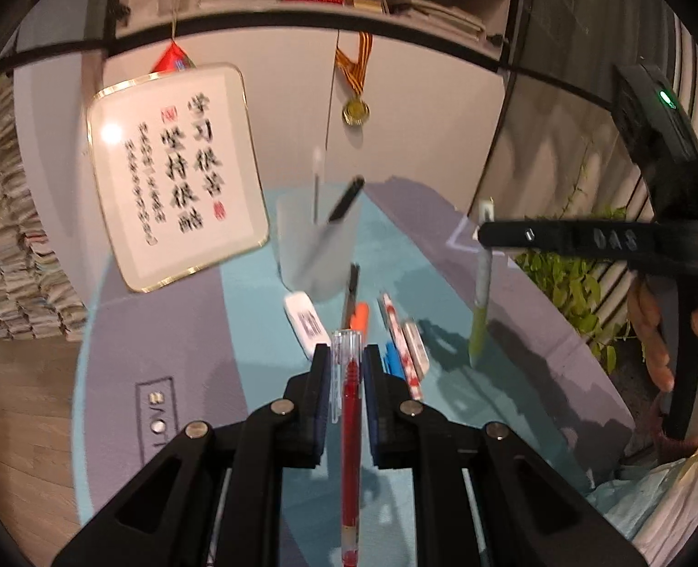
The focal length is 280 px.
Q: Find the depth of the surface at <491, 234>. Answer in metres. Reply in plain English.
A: Along the camera's viewing axis, the surface at <491, 234> is 0.158 metres out.
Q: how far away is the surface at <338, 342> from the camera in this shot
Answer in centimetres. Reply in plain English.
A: The distance between the lens and the surface at <338, 342> is 12.9 centimetres.
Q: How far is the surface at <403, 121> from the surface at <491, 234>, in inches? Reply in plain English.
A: The surface at <491, 234> lies at a distance from the surface at <403, 121> of about 24.0 inches.
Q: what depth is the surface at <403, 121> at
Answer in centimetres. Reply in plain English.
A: Seen from the camera, the surface at <403, 121> lies at a depth of 62.5 centimetres.
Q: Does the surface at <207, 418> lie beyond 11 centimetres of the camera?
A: yes
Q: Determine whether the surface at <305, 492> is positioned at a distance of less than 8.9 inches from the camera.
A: yes
